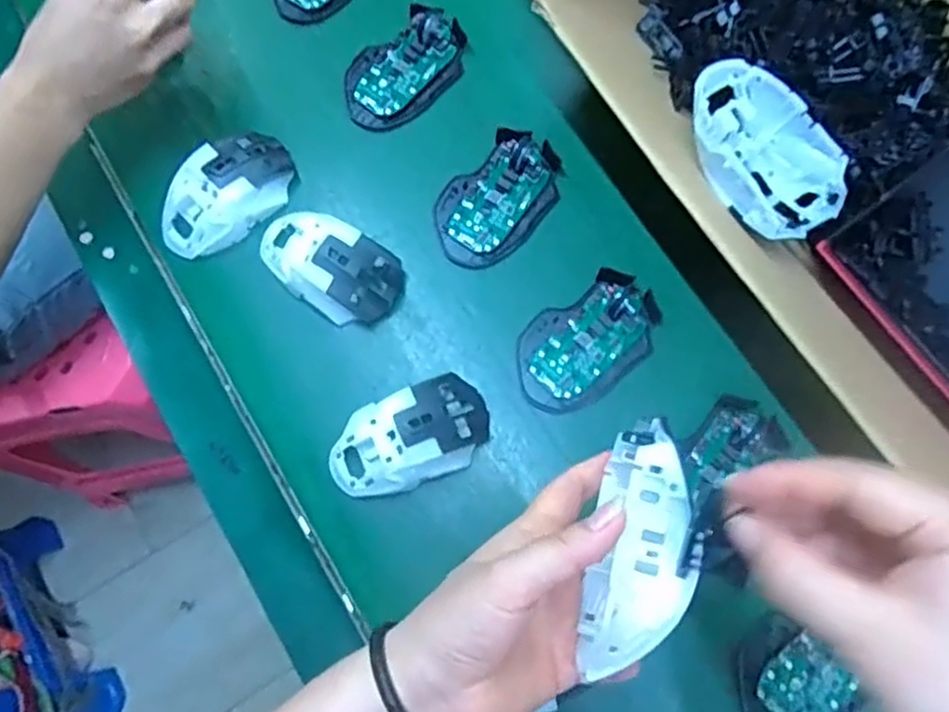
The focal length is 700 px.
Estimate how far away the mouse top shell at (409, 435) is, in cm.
49.3
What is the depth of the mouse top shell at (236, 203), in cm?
54.2
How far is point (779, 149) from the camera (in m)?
0.41
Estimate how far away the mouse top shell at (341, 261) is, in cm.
52.9
